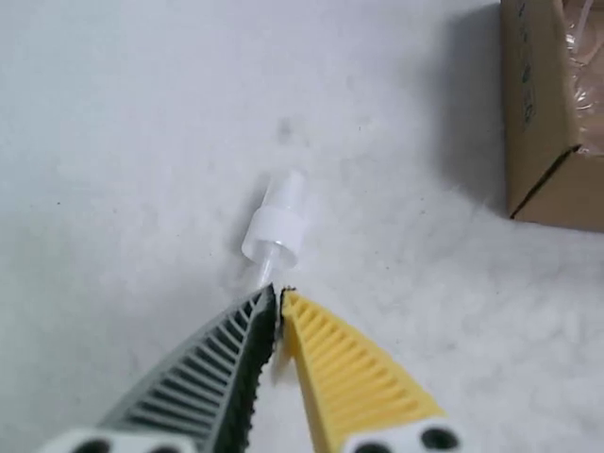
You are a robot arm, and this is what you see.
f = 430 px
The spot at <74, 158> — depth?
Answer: The distance between the lens and the spot at <74, 158> is 206 mm.
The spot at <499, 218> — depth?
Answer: The distance between the lens and the spot at <499, 218> is 185 mm.
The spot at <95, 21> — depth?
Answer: The distance between the lens and the spot at <95, 21> is 253 mm.
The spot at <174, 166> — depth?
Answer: The distance between the lens and the spot at <174, 166> is 202 mm.
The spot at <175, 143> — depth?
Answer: The distance between the lens and the spot at <175, 143> is 209 mm.
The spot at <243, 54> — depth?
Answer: The distance between the lens and the spot at <243, 54> is 238 mm.
